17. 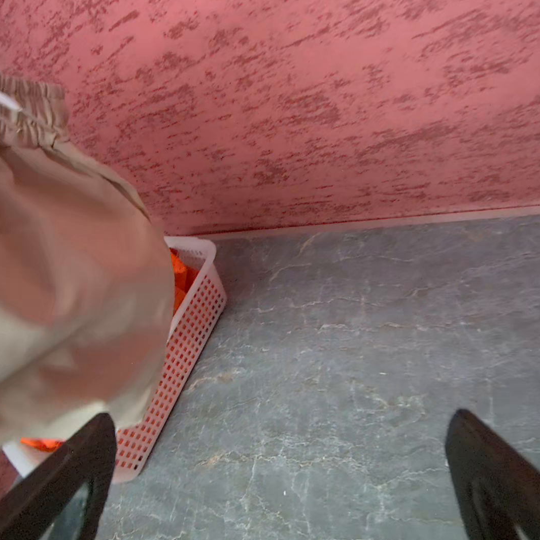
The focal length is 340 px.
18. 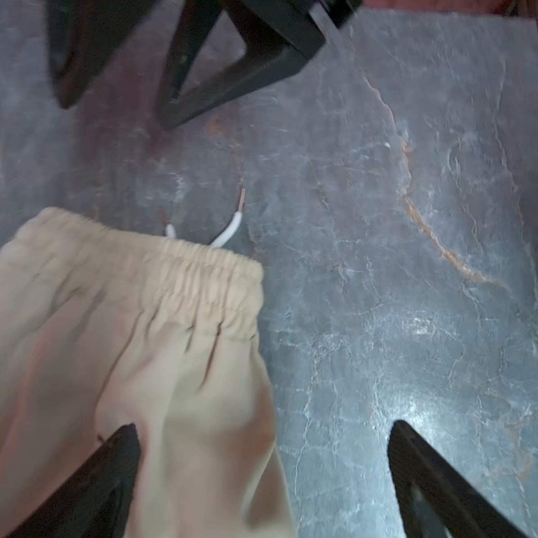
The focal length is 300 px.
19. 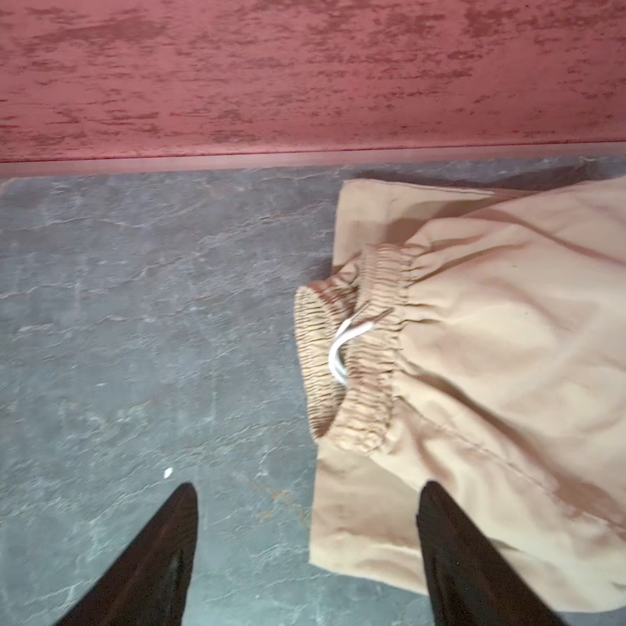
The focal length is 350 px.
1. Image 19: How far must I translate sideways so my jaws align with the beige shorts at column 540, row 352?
18.0 cm right, roughly.
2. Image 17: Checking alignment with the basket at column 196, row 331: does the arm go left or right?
Left, as far as I can tell.
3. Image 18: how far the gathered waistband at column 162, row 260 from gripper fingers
10.8 cm away.
